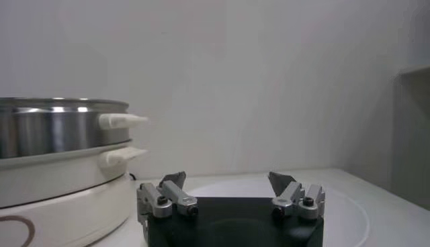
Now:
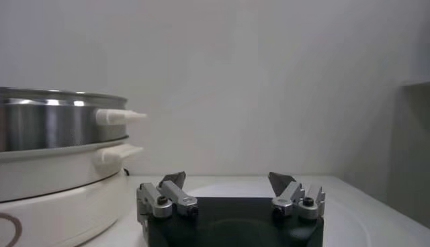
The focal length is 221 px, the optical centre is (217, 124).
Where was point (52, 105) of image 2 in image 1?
[57, 112]
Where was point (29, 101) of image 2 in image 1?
[36, 109]
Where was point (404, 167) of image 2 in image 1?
[407, 156]
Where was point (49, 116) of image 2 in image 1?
[55, 123]
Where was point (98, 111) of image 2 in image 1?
[101, 115]
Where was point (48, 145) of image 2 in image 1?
[55, 150]
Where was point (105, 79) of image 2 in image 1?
[107, 86]
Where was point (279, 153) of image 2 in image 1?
[281, 149]
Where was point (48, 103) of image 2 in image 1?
[53, 110]
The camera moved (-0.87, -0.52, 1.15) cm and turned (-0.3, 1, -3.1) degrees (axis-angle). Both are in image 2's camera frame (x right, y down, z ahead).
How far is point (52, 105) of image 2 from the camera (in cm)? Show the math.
In image 1: (57, 112)
Lens distortion: small
With the camera's turn undone = (57, 112) rotated by (0.3, -1, 3.1) degrees = (52, 102)
Parallax in y = 102 - 105 = -3 px, too small to triangulate
Depth ≈ 27.4 cm
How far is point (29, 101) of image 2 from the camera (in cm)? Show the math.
In image 1: (36, 109)
Lens distortion: small
With the camera's turn undone = (36, 109) rotated by (0.3, -1, 3.1) degrees = (31, 98)
Parallax in y = 98 - 101 = -3 px, too small to triangulate
Depth ≈ 26.0 cm
